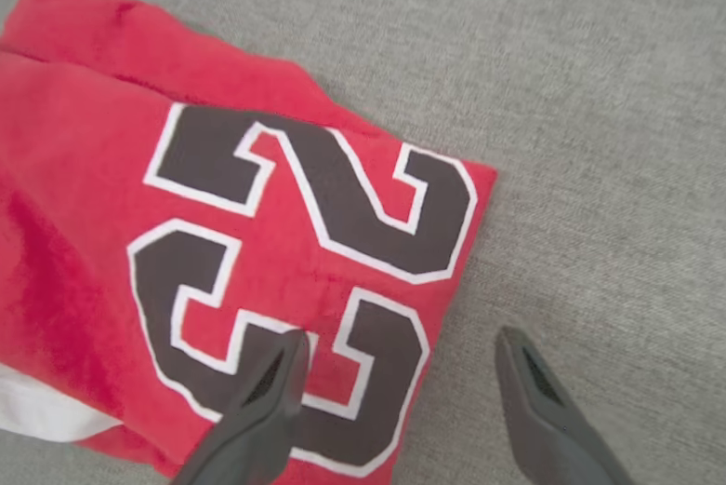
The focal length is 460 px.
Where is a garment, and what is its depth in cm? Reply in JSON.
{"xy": [113, 201], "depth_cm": 11.6}
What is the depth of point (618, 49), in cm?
15.4
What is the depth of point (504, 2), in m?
0.165
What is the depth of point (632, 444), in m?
0.133
